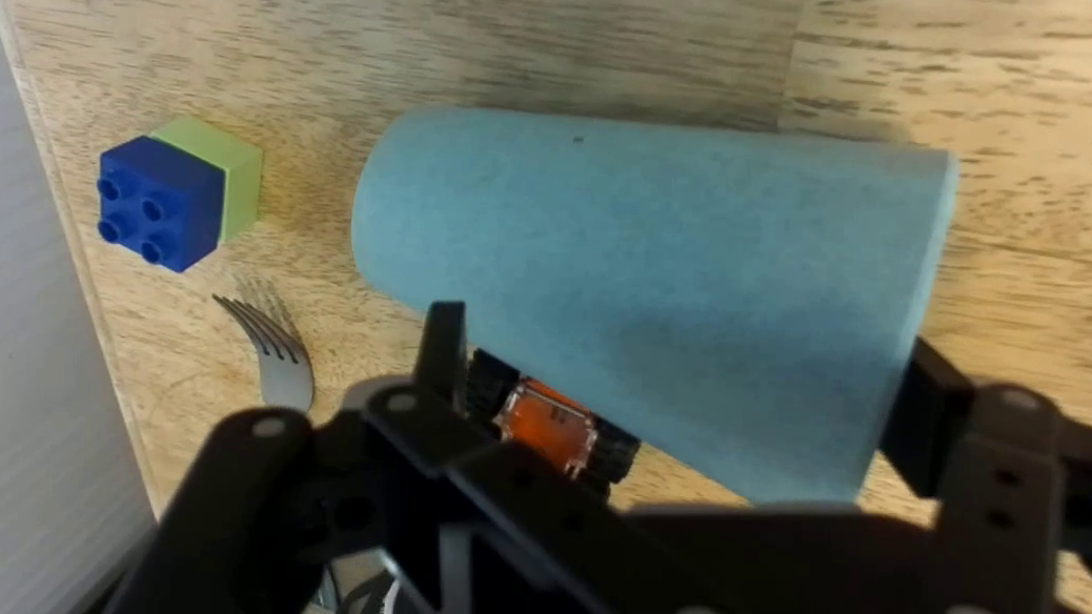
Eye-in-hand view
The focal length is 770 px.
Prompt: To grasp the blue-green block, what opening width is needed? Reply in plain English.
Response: 2.1 in

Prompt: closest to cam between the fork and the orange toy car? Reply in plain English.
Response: That's the orange toy car.

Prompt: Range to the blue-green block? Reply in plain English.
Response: Roughly 9.2 in from the viewpoint.

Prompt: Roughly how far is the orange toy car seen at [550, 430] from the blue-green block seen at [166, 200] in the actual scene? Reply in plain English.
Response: They're about 5.3 in apart.

